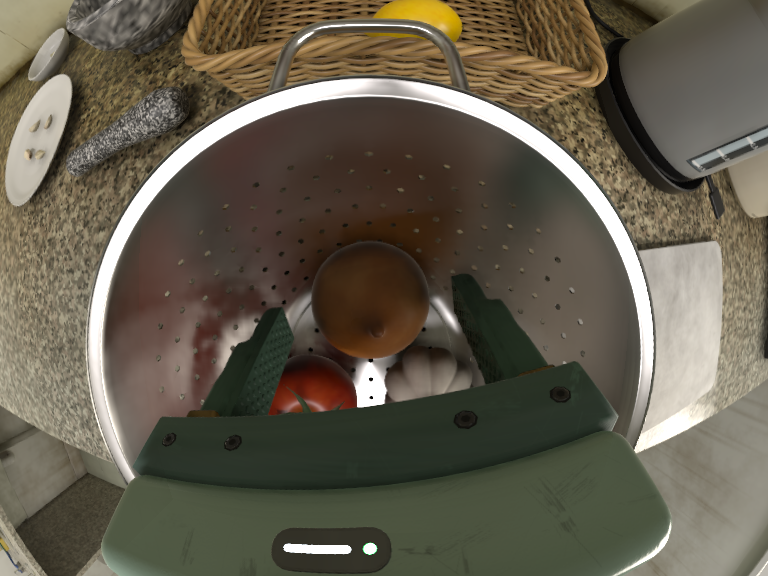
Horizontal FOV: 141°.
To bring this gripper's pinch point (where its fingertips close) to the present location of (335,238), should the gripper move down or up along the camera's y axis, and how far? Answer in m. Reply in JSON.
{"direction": "up", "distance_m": 0.038}

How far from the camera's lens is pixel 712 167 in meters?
0.151

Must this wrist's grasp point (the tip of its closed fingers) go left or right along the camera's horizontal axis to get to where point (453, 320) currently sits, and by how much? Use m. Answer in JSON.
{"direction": "right", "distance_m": 0.052}

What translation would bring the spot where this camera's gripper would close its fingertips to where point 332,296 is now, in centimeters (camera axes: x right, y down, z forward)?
(-1.6, -0.6, -1.2)

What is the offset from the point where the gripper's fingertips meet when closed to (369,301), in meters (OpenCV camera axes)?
(0.001, -0.004, -0.018)

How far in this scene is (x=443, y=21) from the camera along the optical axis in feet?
0.497

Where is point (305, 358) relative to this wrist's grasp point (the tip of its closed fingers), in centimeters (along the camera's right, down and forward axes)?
(-3.6, 2.9, 1.5)

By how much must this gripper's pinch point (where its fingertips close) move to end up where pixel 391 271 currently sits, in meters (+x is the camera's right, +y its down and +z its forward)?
(0.011, -0.018, -0.011)

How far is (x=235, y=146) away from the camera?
0.093m

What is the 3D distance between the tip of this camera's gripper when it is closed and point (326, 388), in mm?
47

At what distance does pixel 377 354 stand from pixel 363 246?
5.3cm

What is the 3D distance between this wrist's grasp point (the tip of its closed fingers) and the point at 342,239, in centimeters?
4.5

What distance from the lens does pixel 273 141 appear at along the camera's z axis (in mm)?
100

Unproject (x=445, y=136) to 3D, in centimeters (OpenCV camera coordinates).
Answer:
(2.2, -5.5, 10.3)

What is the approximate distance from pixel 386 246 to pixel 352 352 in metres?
0.055

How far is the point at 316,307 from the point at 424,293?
0.173 ft

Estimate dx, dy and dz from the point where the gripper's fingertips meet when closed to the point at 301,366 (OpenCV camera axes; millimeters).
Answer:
(-36, 31, 7)

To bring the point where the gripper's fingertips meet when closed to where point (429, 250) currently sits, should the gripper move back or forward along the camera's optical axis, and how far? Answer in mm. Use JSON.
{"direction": "forward", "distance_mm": 22}

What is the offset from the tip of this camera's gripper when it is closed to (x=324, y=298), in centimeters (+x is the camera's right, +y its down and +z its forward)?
(-2.0, -0.5, -1.0)

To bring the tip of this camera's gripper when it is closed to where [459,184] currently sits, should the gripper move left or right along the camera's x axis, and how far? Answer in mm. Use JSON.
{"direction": "right", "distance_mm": 41}
